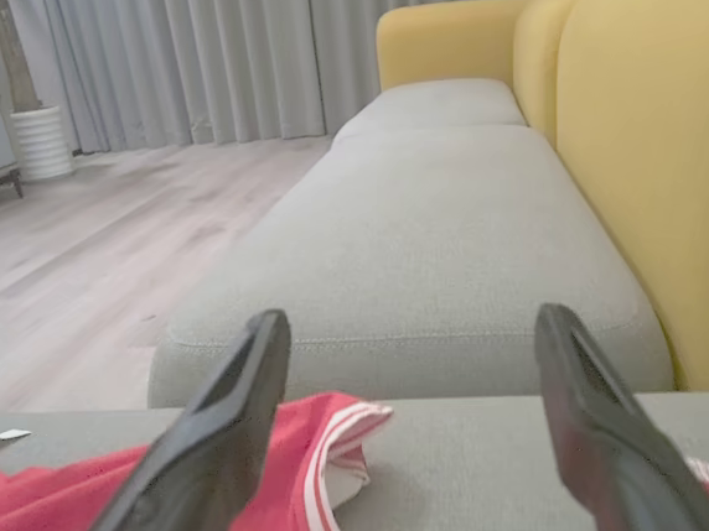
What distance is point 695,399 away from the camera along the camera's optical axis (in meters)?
0.42

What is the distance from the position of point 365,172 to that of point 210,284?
0.50m

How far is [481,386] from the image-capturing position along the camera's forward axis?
23.46 inches

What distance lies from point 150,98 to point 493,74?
232.8cm

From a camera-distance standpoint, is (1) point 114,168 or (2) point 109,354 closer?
(2) point 109,354

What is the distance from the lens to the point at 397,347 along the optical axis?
2.035ft

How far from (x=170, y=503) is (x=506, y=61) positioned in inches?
111.82

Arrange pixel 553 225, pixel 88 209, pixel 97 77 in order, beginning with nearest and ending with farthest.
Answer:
pixel 553 225 < pixel 88 209 < pixel 97 77

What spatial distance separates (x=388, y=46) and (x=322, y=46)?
0.99m

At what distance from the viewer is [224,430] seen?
0.08m

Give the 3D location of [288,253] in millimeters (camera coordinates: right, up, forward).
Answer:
(-87, 16, 819)

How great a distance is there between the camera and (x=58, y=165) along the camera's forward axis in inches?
138.32

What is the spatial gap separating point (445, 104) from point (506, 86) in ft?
1.80

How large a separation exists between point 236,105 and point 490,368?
3630mm

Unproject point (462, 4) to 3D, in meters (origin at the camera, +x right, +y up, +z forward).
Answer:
(0.497, 1.197, 2.776)

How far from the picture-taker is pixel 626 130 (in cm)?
82.2

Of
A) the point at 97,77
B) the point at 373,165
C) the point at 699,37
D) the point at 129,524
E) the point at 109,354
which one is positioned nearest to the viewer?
the point at 129,524

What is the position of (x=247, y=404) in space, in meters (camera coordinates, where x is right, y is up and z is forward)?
(-0.015, -0.020, 0.088)

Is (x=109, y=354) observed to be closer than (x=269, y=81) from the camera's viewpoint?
Yes

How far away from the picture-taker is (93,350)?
145.7 cm

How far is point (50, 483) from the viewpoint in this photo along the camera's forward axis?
313 mm

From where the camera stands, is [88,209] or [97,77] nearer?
[88,209]

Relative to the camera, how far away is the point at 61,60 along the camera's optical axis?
155.54 inches
